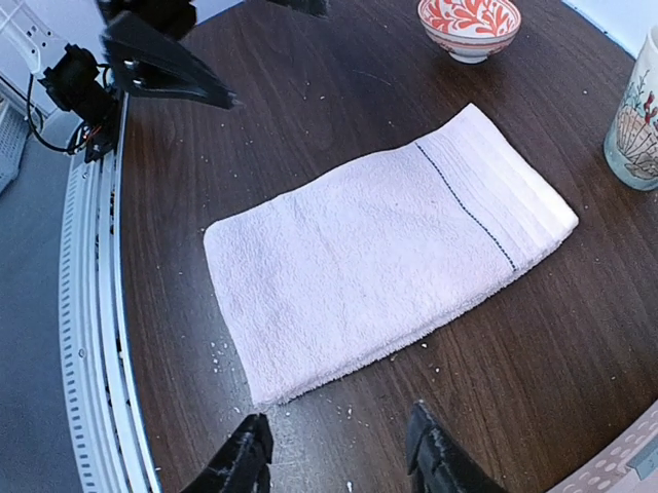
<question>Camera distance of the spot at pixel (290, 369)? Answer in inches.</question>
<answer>Maybe 9.7 inches.</answer>
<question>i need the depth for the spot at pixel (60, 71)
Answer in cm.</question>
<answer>Estimated at 35.1 centimeters.</answer>
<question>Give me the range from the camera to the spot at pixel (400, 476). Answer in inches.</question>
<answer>Around 8.5 inches.</answer>
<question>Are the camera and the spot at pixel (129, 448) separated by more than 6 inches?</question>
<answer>yes</answer>
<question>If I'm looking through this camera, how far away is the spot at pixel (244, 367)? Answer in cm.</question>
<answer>Roughly 25.4 centimeters from the viewpoint.</answer>
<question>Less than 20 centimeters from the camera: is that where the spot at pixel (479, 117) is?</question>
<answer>no</answer>
